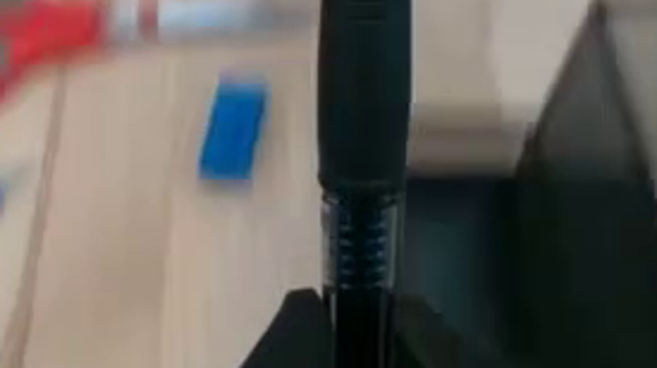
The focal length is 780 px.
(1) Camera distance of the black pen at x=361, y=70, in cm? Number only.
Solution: 8.8
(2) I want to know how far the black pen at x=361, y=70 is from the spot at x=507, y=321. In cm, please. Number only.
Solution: 21.0
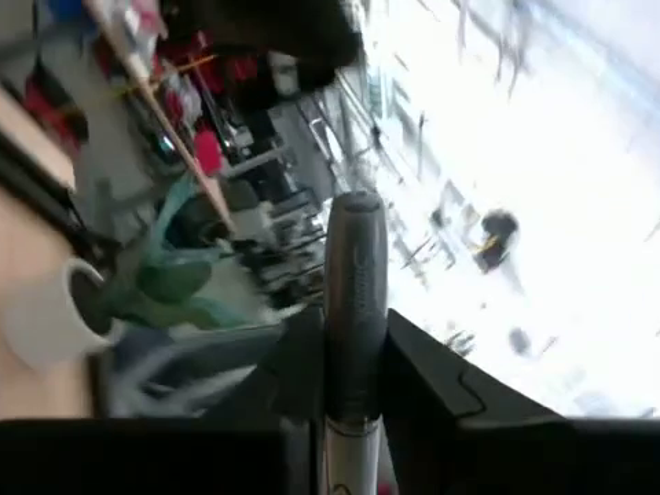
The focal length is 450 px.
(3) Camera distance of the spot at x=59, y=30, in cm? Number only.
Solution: 205.1
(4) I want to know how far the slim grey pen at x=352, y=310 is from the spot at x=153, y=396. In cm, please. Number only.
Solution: 167.6
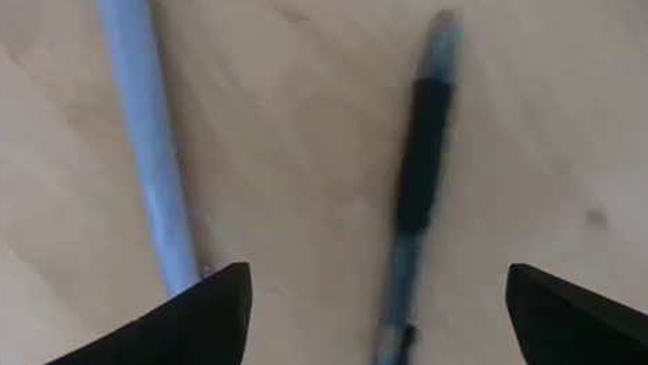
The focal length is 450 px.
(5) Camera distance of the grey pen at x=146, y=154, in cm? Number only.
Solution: 11.8
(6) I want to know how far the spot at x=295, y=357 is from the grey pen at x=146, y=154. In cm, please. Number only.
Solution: 7.9
